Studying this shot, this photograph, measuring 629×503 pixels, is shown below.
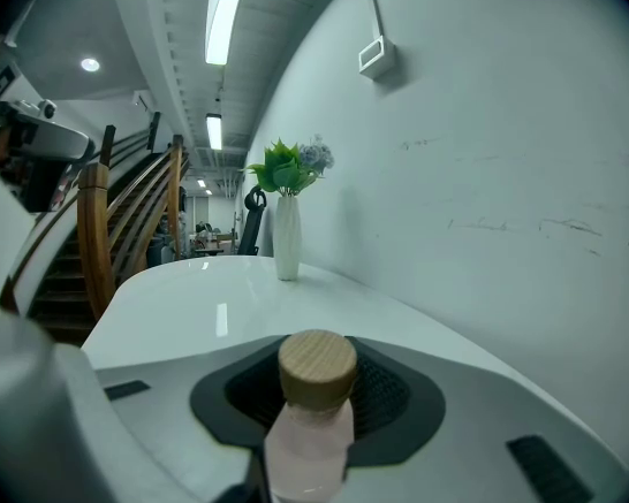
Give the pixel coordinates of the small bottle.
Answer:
(307,448)

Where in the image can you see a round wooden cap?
(317,367)

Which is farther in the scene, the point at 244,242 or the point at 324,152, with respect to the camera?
the point at 244,242

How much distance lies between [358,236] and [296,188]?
19.8 cm

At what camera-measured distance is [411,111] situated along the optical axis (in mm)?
265

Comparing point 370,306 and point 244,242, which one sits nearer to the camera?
point 370,306

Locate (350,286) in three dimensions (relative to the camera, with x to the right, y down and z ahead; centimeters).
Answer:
(9.0, 8.6, 41.9)

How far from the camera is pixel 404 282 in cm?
31.7

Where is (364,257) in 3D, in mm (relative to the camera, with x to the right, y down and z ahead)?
(125, 14, 421)

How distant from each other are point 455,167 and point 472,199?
0.061m

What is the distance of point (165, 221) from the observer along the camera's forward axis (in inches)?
98.78

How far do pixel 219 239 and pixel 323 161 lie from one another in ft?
13.490

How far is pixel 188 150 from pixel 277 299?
4.342 metres

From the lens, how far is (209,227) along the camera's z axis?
373.5 centimetres

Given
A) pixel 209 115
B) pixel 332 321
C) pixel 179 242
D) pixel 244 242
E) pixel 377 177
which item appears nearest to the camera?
pixel 332 321

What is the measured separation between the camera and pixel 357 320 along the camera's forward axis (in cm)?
26.1

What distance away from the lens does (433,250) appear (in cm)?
26.2

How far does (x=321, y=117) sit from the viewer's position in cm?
57.2

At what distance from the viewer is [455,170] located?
0.709 ft
